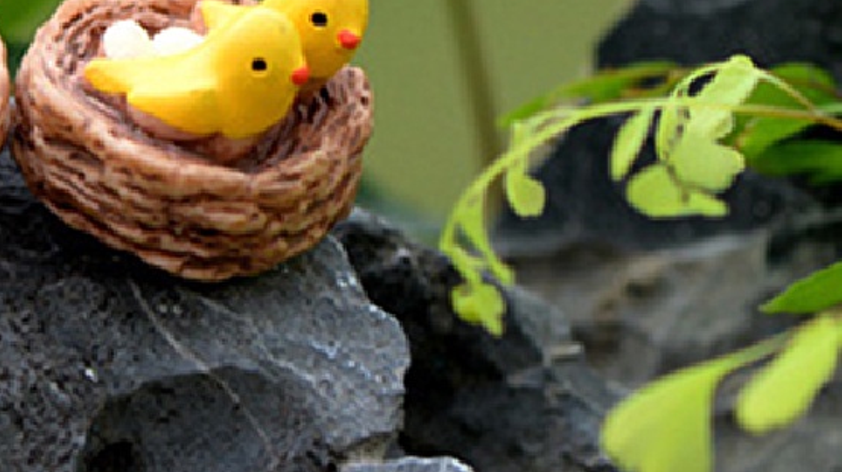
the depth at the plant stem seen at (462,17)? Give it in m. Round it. Approx. 0.25 metres
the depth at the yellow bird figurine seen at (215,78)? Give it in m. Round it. Approx. 0.17 metres
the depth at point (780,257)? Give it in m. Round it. Approx. 0.21 metres
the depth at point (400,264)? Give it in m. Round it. Approx. 0.19 metres
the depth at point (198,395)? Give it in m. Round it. Approx. 0.18 metres
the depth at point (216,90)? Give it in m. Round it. Approx. 0.17 metres
